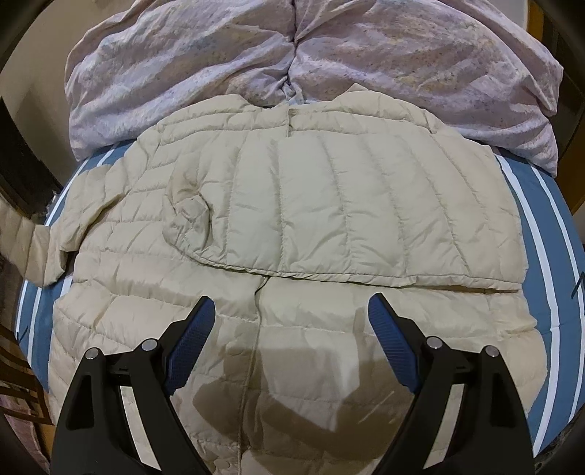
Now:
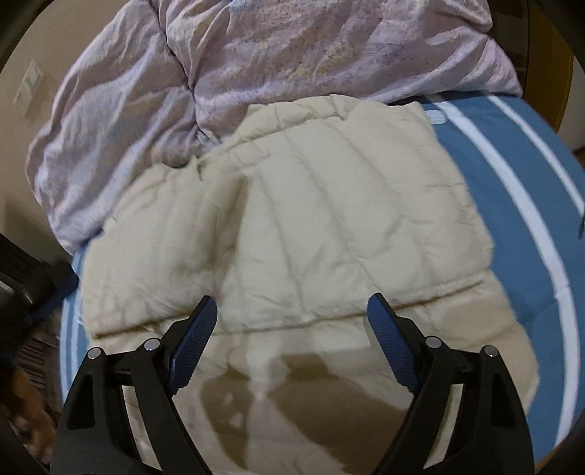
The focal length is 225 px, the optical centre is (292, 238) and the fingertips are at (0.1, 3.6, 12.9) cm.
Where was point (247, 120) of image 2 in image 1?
[349, 94]
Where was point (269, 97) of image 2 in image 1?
[375, 85]
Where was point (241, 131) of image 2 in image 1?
[342, 101]
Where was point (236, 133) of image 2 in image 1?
[336, 100]
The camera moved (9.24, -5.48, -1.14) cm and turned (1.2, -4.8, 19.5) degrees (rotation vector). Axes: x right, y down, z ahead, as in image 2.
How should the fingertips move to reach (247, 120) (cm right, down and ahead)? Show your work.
In image 1: (349, 94)
Lens distortion: too large to triangulate
Depth by eye: about 27.5 cm
Right of the camera: about -6.2 cm
Down from the camera: about -16.2 cm
Offset = (right, down, depth) - fingertips = (-6.2, -16.2, 27.5) - (0.1, 3.6, 12.9) = (-6.3, -19.8, 14.6) cm
Would the fingertips close on that exact spot? no
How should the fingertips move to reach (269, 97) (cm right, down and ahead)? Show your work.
In image 1: (375, 85)
Lens distortion: too large to triangulate
Depth by eye: about 26.6 cm
Right of the camera: about -3.1 cm
Down from the camera: about -19.4 cm
Offset = (right, down, depth) - fingertips = (-3.1, -19.4, 26.6) - (0.1, 3.6, 12.9) = (-3.2, -23.0, 13.7) cm
Would the fingertips close on that exact spot? no
